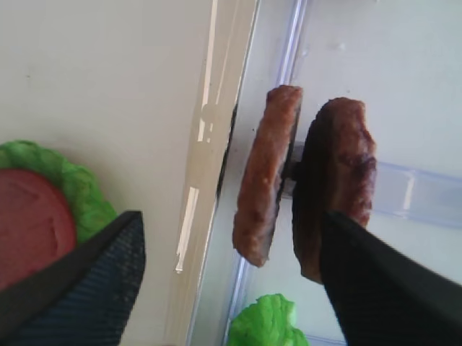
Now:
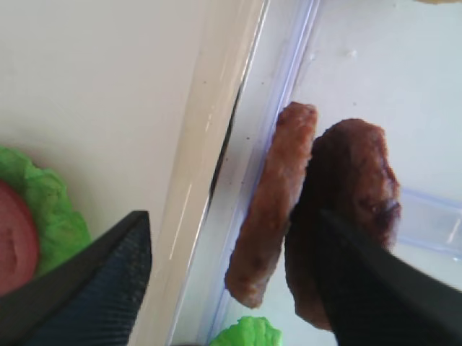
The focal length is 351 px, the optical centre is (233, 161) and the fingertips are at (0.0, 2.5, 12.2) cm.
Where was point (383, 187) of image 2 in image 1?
[359, 144]
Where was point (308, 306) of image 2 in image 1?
[309, 262]
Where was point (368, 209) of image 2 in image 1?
[346, 163]
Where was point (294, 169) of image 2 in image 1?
[281, 133]
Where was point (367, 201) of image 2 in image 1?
[345, 156]
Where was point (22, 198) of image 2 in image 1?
[60, 191]
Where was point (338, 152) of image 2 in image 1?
[326, 126]
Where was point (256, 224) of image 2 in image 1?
[251, 181]
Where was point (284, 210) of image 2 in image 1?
[273, 167]
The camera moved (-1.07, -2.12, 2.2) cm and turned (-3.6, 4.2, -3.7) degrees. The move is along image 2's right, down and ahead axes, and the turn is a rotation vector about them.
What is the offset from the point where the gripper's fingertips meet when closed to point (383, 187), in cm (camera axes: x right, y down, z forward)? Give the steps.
In image 1: (359, 144)
Lens distortion: small
With the camera's turn undone = (359, 144) rotated by (3.6, -4.2, 3.7) degrees = (333, 130)
Disparity in y = 130 - 187 = -57 px
Pixels from centre = 130 - 161 = -31 px
Depth = (focal length * move down - pixels from centre * move ahead) / disparity = (351 * (-2.12) - (-31) * 2.2) / (-57) = (-744.12 - (-68.2)) / (-57) = -675.92 / (-57) = 11.9 cm
Right of the camera = (x - centre x) * depth / focal length = (383 - 233) * 11.9 / 351 = 5.1 cm
Down from the camera = (y - centre y) * depth / focal length = (187 - 161) * 11.9 / 351 = 0.9 cm
From the fingertips = (right, down, depth) - fingertips = (5.1, 0.9, 11.9) - (0.0, 2.5, 12.2) = (5.1, -1.6, -0.3) cm
Between the fingers? no
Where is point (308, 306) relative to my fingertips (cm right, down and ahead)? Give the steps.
In image 1: (309, 262)
Lens distortion: small
With the camera's turn undone = (309, 262) rotated by (3.6, -4.2, 3.7) degrees = (276, 241)
Disparity in y = 241 - 306 = -65 px
Pixels from centre = 241 - 161 = 80 px
Depth = (focal length * move down - pixels from centre * move ahead) / disparity = (351 * (-2.12) - 80 * 2.2) / (-65) = (-744.12 - 176) / (-65) = -920.12 / (-65) = 14.2 cm
Right of the camera = (x - centre x) * depth / focal length = (308 - 233) * 14.2 / 351 = 3.0 cm
Down from the camera = (y - centre y) * depth / focal length = (306 - 161) * 14.2 / 351 = 5.9 cm
From the fingertips = (right, down, depth) - fingertips = (3.0, 5.9, 14.2) - (0.0, 2.5, 12.2) = (3.0, 3.4, 2.0) cm
Between the fingers? no
